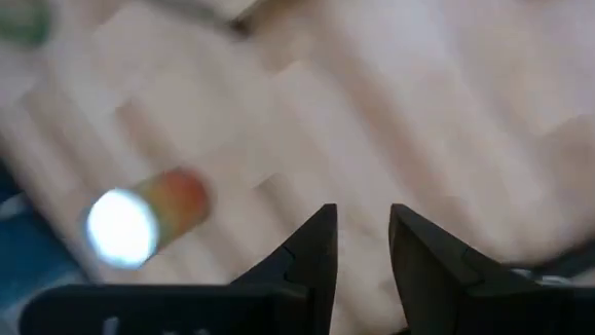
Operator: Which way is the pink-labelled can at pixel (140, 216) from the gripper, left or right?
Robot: left
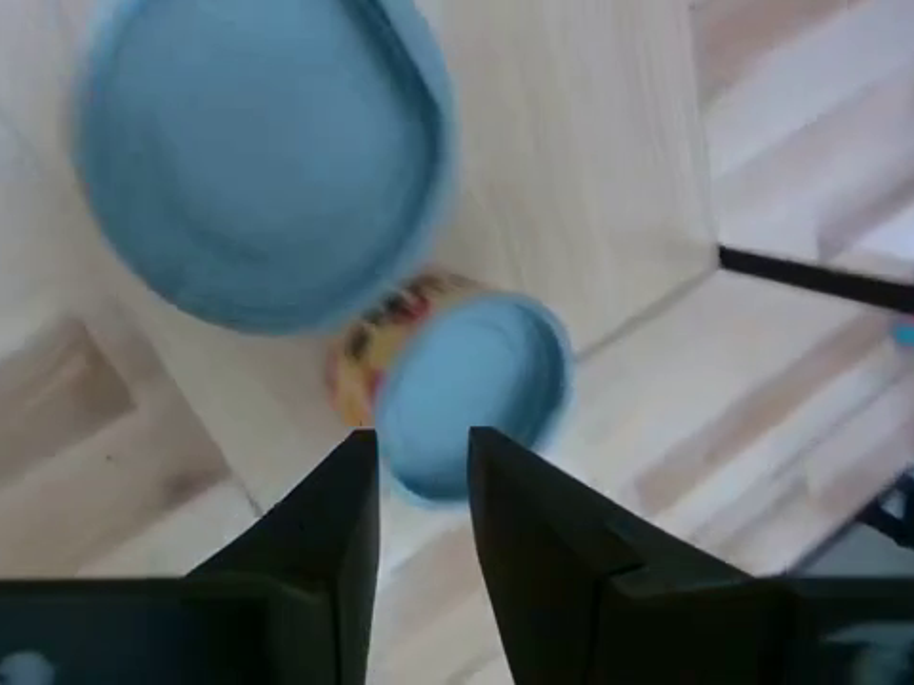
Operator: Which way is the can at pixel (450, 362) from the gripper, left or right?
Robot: right
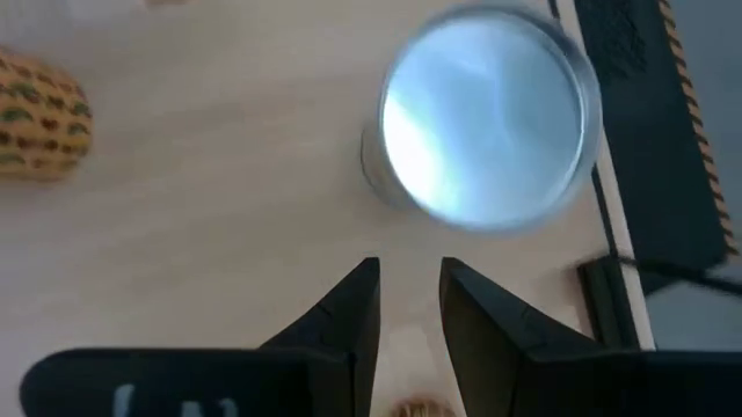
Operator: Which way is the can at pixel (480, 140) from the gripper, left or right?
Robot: right
